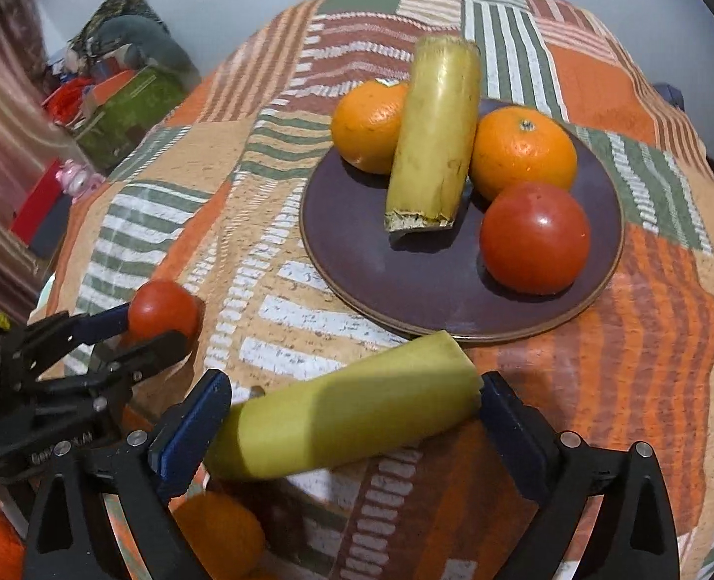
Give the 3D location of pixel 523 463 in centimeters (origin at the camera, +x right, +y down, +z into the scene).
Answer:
(4.6, 4.7, 6.4)

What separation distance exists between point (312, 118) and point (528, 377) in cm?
27.0

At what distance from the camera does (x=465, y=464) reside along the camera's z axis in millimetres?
95

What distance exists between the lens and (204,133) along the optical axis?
0.948 feet

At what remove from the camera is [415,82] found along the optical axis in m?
0.124

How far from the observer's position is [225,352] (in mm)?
141

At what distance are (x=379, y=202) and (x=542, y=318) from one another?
4.54 inches

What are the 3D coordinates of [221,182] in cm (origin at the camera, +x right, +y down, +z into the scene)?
(-12.2, -9.8, 24.4)

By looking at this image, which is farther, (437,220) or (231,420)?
(437,220)

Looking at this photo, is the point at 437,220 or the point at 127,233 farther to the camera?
the point at 127,233

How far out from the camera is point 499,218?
11.0cm

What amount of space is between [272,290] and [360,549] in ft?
0.423

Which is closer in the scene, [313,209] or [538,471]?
[538,471]

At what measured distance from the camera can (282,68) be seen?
0.295 metres

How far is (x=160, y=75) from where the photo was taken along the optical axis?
921mm

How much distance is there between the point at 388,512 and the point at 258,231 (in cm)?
16.5

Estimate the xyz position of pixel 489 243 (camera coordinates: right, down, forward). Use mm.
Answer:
(54, -19, 116)

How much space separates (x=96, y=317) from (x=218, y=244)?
0.329 feet

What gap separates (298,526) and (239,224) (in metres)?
0.173

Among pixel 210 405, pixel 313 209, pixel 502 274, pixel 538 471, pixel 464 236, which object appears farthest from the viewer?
pixel 313 209

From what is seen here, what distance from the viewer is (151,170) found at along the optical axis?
0.818 feet

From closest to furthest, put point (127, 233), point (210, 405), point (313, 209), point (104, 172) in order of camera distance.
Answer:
1. point (210, 405)
2. point (313, 209)
3. point (127, 233)
4. point (104, 172)

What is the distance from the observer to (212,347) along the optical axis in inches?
5.65
